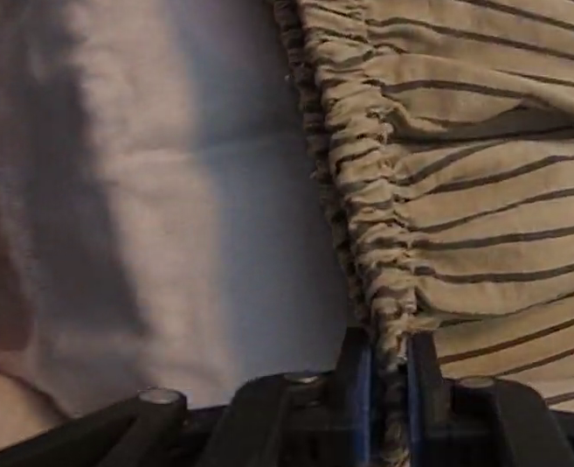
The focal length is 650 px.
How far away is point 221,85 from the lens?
0.562 ft

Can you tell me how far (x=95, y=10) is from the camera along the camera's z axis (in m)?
0.163

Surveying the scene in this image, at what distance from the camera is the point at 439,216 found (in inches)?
6.62

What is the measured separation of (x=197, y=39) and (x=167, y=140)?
0.093ft

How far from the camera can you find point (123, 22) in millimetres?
165

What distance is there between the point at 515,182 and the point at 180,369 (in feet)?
0.345

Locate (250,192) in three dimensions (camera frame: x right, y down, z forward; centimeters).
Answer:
(-1.0, -1.1, 17.3)

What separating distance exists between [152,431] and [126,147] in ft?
0.317

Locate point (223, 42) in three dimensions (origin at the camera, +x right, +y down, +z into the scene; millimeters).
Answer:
(-18, -51, 172)

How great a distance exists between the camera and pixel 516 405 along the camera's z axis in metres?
0.089

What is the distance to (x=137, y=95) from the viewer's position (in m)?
0.165

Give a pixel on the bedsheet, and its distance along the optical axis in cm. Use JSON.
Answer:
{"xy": [124, 27], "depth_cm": 16.5}

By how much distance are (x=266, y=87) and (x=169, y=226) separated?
45 mm

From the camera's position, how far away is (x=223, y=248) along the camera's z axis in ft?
0.557

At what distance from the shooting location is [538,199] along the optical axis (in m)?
0.180

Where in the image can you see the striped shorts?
(543, 62)
